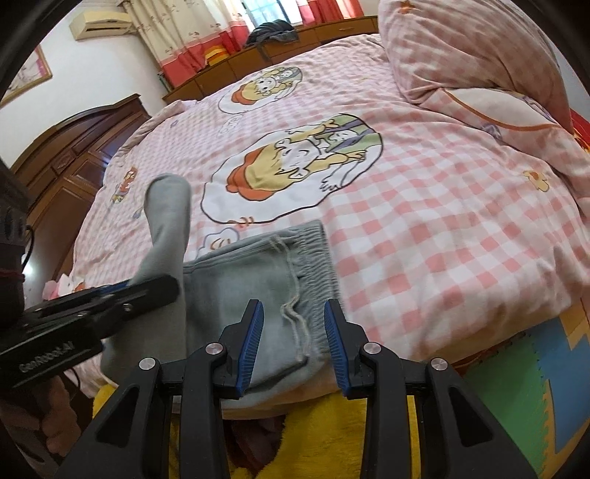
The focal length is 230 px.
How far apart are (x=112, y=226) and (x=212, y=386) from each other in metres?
0.786

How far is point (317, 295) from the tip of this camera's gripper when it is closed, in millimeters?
49

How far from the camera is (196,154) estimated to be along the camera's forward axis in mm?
590

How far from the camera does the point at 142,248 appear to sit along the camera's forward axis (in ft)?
1.276

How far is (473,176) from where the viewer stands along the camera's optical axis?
0.202 metres

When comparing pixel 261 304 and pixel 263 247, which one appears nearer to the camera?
pixel 261 304

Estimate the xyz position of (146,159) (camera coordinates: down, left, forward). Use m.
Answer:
(-0.385, 0.647, 0.781)

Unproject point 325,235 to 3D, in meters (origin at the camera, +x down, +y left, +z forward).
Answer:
(-0.012, -0.029, 0.213)

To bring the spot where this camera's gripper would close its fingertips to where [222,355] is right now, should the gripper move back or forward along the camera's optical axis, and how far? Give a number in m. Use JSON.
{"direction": "back", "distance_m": 0.056}

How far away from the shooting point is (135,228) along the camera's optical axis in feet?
1.553

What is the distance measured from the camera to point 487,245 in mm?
158

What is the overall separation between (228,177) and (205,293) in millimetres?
264

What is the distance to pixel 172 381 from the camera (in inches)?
2.46

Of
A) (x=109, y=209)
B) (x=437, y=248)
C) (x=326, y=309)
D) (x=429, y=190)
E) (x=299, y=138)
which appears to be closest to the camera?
(x=326, y=309)

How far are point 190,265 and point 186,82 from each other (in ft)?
8.092

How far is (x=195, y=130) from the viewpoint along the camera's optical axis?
2.445ft

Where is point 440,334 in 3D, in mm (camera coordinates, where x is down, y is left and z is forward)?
(66, -111, 138)

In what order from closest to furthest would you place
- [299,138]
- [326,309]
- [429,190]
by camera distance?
[326,309] < [429,190] < [299,138]

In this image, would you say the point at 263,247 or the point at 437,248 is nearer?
the point at 437,248

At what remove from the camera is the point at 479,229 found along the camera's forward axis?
169mm

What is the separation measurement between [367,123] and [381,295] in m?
0.317

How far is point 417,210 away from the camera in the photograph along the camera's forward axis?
0.200 meters

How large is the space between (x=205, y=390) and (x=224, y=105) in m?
0.931

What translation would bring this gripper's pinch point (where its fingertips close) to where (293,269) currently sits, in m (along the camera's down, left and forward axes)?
(-0.017, 0.003, 0.076)

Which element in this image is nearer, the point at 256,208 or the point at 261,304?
the point at 261,304

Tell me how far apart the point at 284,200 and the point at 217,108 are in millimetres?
719

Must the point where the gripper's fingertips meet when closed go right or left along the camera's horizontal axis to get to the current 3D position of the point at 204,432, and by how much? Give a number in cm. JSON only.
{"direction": "left", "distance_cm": 2.5}
